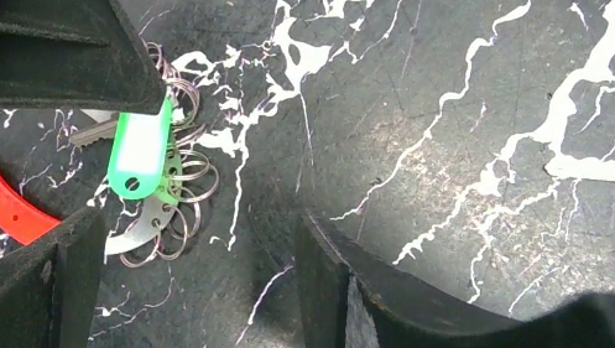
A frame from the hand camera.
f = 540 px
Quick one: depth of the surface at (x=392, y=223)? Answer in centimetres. About 22.0 cm.
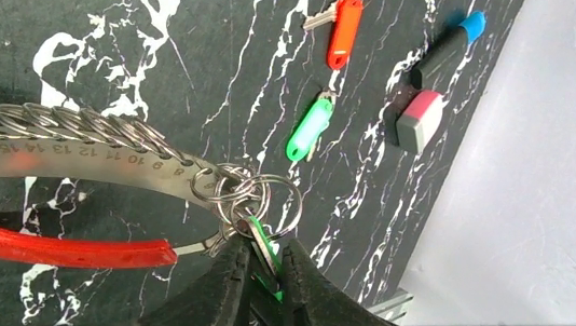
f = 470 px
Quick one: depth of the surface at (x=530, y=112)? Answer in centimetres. About 61.2 cm.
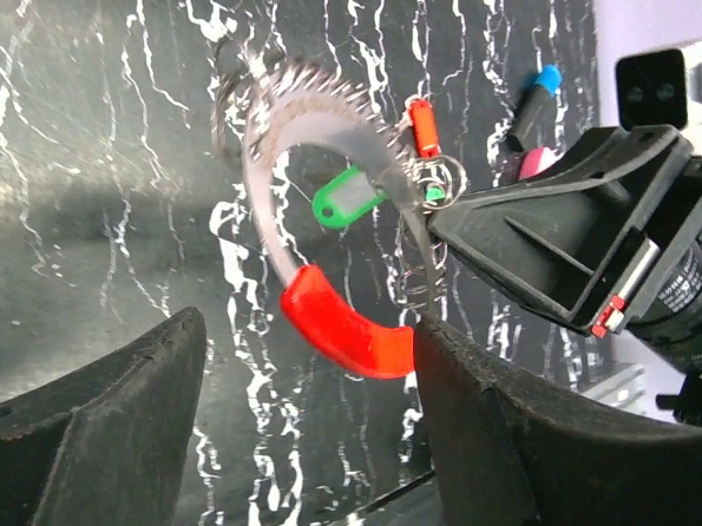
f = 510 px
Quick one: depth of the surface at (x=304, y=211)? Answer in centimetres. About 32.7 cm.
